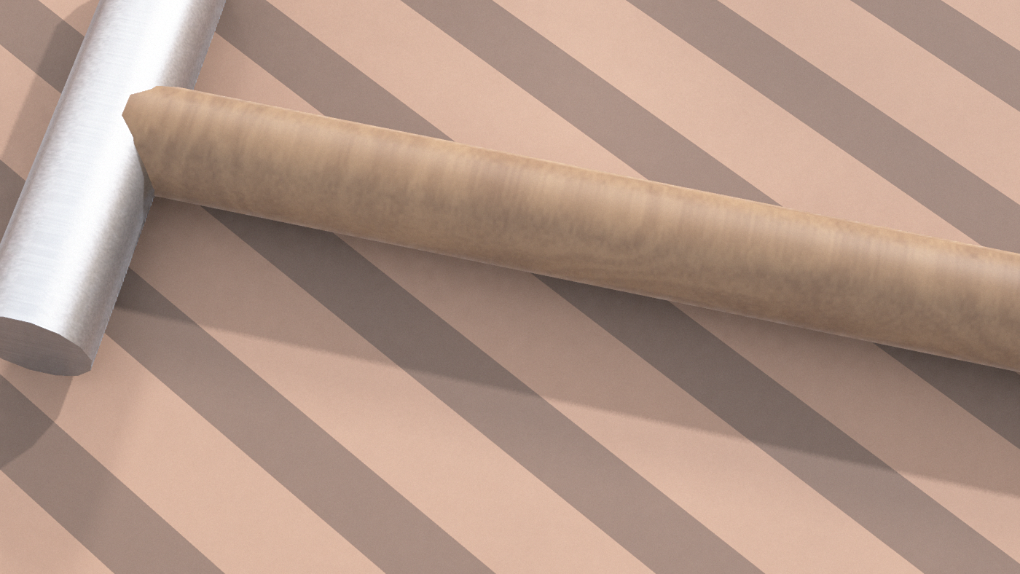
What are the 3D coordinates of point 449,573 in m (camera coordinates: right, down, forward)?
(-0.012, 0.059, 0.357)

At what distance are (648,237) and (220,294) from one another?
0.096 metres

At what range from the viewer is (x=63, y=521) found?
0.360m

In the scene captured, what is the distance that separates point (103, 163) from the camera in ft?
1.216

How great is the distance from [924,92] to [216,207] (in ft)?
0.555

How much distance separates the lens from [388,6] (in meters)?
0.422

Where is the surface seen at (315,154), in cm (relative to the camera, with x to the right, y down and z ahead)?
(-4.2, -2.8, 37.2)

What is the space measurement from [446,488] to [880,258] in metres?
0.103

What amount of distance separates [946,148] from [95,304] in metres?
0.197

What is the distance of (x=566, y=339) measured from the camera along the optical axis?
382 millimetres

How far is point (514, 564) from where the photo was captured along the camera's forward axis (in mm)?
358

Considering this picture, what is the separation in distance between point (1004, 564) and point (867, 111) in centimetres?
11.3

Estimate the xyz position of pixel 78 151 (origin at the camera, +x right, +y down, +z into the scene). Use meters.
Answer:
(-0.092, -0.029, 0.371)

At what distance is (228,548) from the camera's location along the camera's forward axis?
1.175 ft

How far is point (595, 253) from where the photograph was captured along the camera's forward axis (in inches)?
14.51

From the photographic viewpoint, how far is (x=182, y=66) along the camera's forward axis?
39.0 cm

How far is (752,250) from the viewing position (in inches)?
14.35

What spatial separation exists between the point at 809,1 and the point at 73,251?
0.614ft
